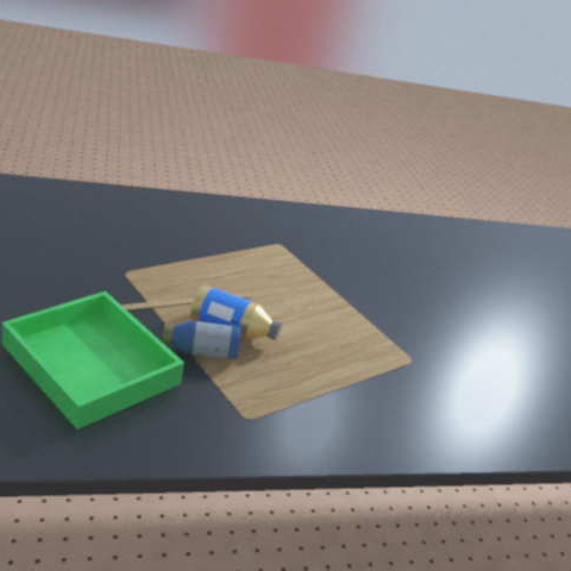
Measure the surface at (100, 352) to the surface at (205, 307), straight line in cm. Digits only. 17.8
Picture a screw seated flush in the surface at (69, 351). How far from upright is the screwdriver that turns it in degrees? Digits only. 0
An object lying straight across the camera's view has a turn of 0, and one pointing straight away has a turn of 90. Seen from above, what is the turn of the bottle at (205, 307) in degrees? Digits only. 19
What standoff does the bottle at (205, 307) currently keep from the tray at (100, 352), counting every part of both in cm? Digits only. 9.4
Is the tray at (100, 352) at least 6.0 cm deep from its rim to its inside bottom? no
